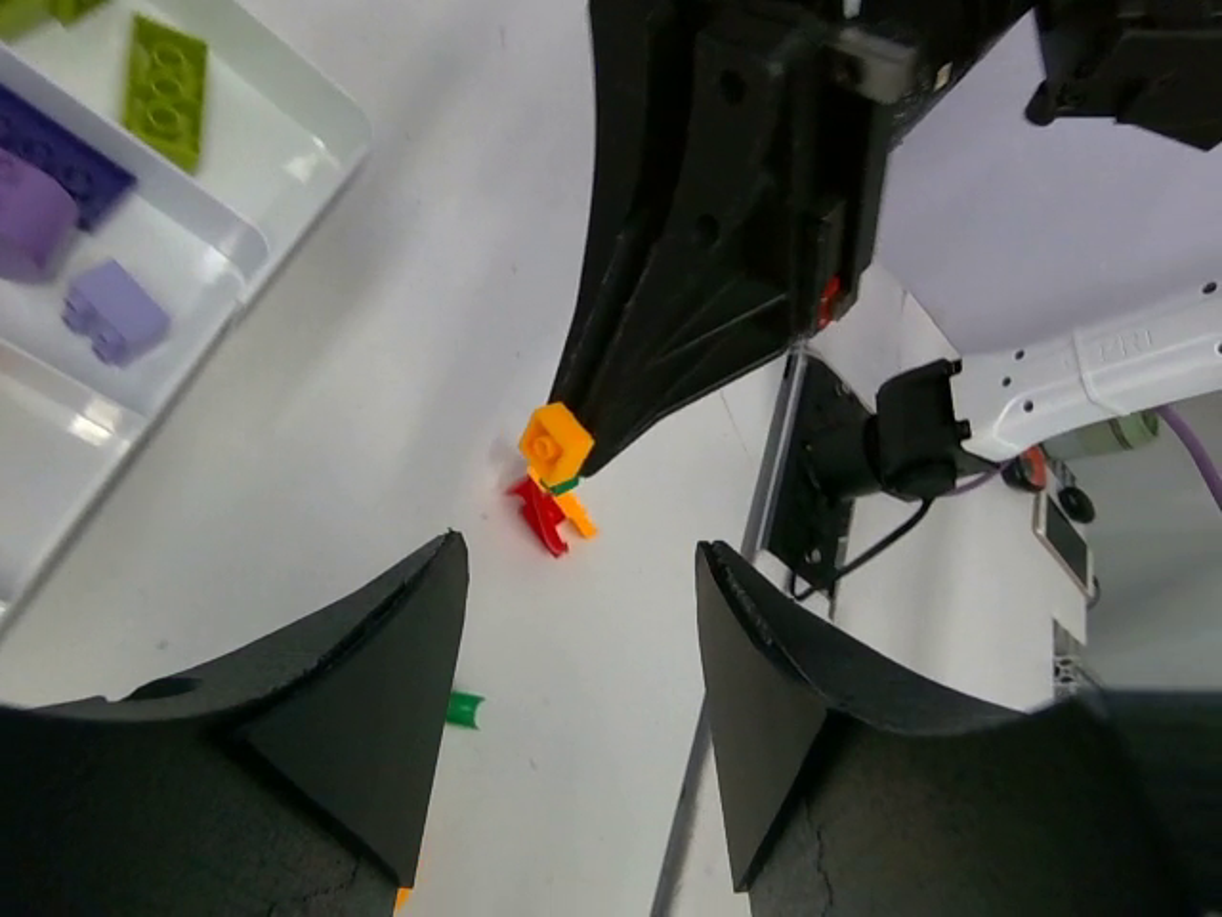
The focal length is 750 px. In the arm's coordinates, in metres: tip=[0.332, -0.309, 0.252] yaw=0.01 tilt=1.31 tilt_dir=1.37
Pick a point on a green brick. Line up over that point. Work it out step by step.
Green brick: pixel (167, 67)
Where the gripper would land: (256, 648)
Gap right in the picture ≈ -0.089 m
Gap up in the picture ≈ 0.253 m
Picture right, in the arm's axes = (cos(yaw), sin(yaw)) = (cos(0.01), sin(0.01)) = (1.000, 0.010)
Picture up, in the arm's axes = (-sin(yaw), cos(yaw)) = (-0.010, 1.000)
Move = gap right * picture right + gap up * picture up = -0.089 * (1.000, 0.010) + 0.253 * (-0.010, 1.000) = (-0.092, 0.252) m
Goal = tip + move = (0.332, -0.309) + (-0.092, 0.252) = (0.240, -0.057) m
Length of the move = sqrt((-0.092)^2 + 0.252^2) = 0.268 m
Lined up before moving (within 0.02 m)? 0.268 >= 0.02, so no
